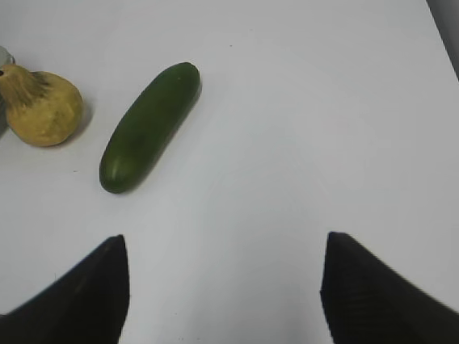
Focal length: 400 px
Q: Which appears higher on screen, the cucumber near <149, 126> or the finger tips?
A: The cucumber near <149, 126>.
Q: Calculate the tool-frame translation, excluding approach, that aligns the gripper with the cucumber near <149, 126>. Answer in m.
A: Left: 0.071 m, down: 0.041 m.
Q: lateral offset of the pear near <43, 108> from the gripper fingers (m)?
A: Left: 0.169 m.
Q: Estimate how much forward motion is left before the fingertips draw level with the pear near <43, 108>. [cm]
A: 27.7 cm.
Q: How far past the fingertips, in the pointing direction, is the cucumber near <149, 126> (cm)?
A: 28.1 cm.
